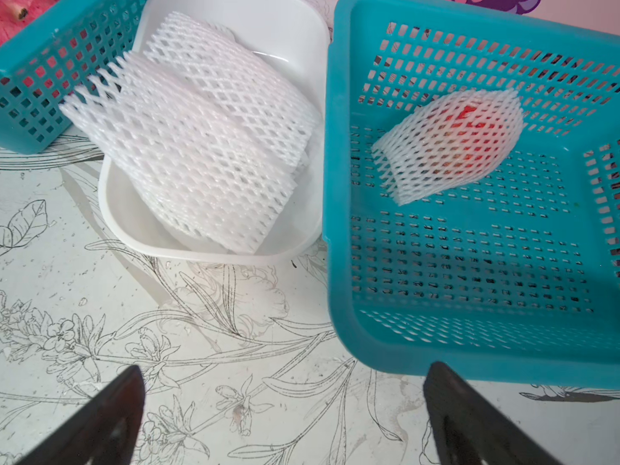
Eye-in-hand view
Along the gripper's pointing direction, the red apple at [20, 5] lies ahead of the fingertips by 20.0 centimeters.
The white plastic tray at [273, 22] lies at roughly 28.8 centimeters from the camera.
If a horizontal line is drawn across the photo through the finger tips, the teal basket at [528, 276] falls above it.
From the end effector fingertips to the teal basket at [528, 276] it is 31.2 centimeters.
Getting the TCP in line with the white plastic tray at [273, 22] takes 1.5 centimeters left and 12.7 centimeters up.
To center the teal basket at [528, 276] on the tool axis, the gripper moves 24.5 centimeters right and 8.8 centimeters down.
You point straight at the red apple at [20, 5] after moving 20.6 centimeters left and 12.9 centimeters up.
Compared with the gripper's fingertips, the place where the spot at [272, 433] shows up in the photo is lower.
